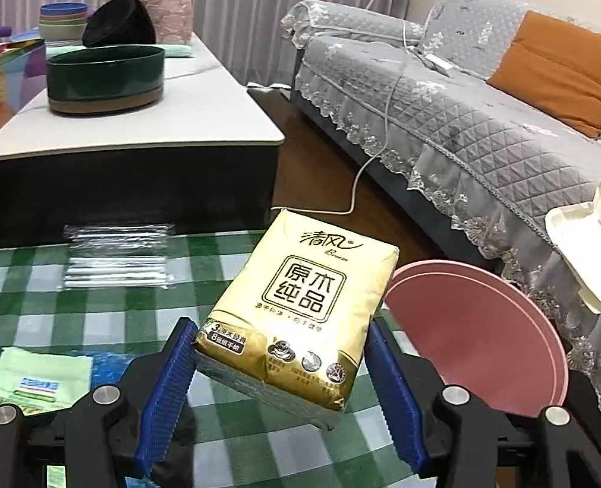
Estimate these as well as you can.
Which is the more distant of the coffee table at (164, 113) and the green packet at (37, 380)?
the coffee table
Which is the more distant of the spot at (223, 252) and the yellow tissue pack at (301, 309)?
the spot at (223, 252)
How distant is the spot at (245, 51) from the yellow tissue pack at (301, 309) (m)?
around 2.239 metres
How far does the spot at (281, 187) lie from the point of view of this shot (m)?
around 1.104 metres
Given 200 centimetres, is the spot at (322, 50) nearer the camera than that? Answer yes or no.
yes
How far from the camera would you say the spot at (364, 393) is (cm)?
around 23.8 centimetres
